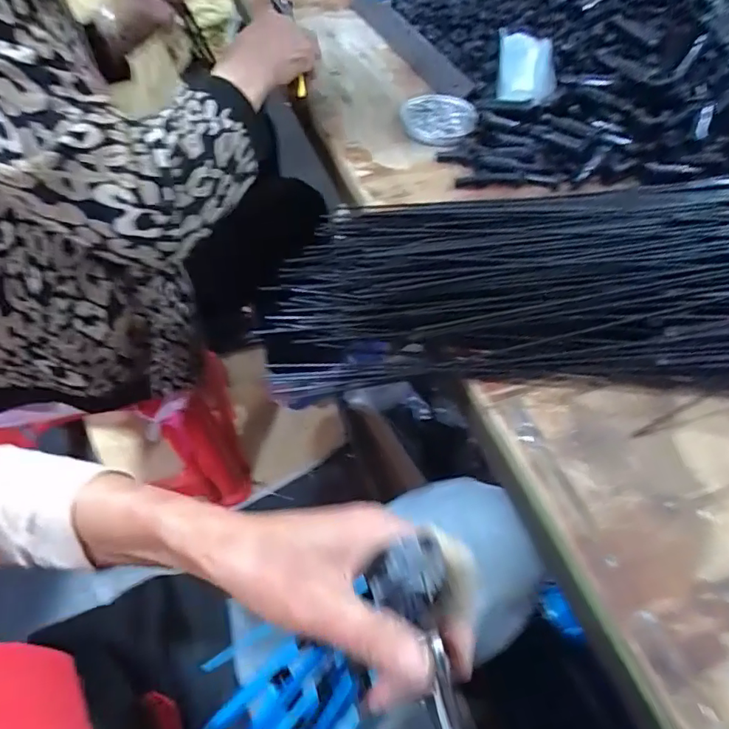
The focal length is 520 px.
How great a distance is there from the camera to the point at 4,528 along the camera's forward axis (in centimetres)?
31.1

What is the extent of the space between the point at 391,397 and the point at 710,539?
26.84 inches

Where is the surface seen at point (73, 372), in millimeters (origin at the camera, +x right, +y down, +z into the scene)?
(-346, 9, 622)

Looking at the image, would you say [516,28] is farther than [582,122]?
Yes

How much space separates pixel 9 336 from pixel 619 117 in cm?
72.5

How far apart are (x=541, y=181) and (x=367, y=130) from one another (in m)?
0.23

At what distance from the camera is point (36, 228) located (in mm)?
525

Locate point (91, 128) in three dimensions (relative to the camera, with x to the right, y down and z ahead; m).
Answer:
(-0.208, -0.180, 0.399)

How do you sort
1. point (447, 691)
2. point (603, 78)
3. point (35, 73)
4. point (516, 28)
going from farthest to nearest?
point (516, 28) → point (603, 78) → point (35, 73) → point (447, 691)

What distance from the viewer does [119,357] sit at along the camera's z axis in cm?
65.1

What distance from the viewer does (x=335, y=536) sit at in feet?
0.82

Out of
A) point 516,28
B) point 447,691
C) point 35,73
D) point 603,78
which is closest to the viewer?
point 447,691

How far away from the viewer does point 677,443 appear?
397mm

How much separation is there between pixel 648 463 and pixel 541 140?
1.235 feet

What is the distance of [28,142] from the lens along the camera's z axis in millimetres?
389

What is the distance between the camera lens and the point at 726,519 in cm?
36.4

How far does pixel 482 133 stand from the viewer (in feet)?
1.97

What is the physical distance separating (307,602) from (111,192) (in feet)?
1.14

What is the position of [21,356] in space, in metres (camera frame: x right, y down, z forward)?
(-0.391, -0.010, 0.595)

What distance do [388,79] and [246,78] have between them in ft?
0.78

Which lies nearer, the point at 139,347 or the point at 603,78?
the point at 603,78

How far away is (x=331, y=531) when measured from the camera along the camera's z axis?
25.2 cm
